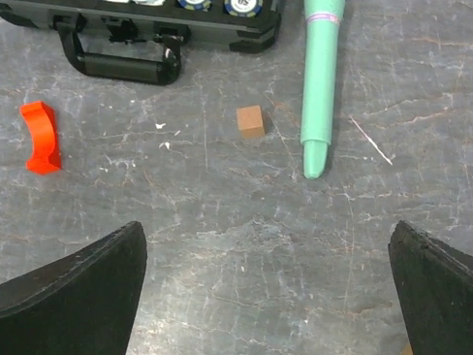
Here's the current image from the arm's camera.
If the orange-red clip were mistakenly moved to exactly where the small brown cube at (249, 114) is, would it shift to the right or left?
right

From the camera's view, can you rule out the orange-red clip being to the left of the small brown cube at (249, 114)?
no

